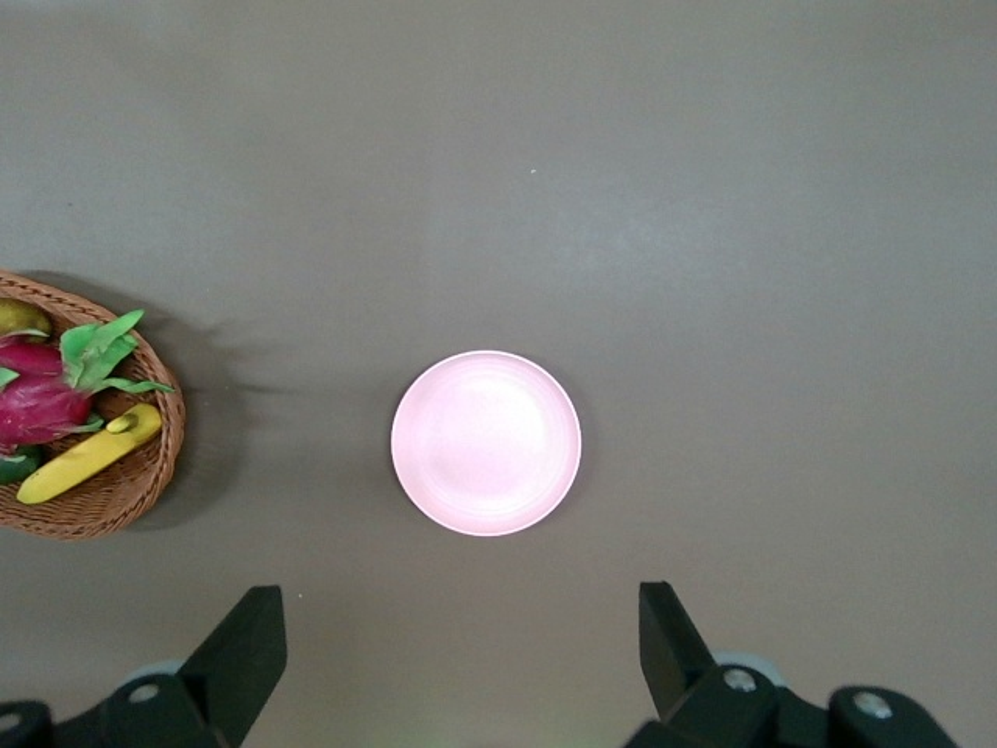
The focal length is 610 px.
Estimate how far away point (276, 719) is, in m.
0.692
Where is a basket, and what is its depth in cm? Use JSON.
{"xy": [122, 491], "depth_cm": 62.7}
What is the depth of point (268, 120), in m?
0.615
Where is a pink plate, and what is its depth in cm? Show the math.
Position in the image: (486, 435)
Opposite edges: (391, 443), (580, 443)
Span in pixels = 580 - 391 = 189 px
Actual span ≈ 19.7 cm
Depth = focal length × actual span / span in pixels = 610 × 19.7 / 189 = 63.6 cm
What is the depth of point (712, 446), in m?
0.648
